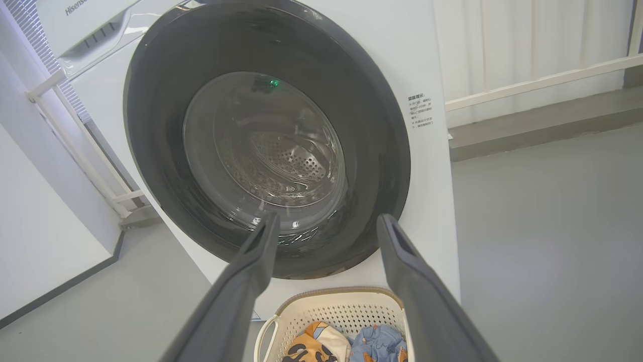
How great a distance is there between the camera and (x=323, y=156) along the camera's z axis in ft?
1.429

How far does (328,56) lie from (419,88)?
13.2cm

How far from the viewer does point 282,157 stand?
0.462 m

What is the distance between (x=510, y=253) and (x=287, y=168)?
0.639m

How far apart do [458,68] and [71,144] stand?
2.335 m

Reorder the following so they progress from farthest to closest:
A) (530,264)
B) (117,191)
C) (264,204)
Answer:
(117,191)
(530,264)
(264,204)

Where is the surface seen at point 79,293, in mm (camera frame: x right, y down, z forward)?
(-1337, 511, 1311)

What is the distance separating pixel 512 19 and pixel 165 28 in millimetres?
1310

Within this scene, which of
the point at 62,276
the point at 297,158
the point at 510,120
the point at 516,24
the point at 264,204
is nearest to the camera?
the point at 297,158

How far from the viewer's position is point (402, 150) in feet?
1.061

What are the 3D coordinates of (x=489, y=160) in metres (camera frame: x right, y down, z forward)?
(0.747, -0.180, 1.076)

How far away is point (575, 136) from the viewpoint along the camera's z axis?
992 millimetres

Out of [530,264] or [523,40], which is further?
[523,40]

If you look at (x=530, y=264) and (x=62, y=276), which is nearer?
(x=530, y=264)

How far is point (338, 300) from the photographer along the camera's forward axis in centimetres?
56.8

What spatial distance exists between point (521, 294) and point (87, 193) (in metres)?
2.353

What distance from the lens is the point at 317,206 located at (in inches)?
19.22

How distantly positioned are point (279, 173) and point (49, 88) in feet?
5.918

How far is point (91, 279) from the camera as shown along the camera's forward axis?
4.603ft

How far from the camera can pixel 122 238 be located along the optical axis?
180.8cm

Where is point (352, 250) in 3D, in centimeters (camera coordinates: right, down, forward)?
(5.7, 8.7, 43.7)

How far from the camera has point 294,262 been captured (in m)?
0.494

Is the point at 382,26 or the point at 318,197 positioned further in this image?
the point at 318,197
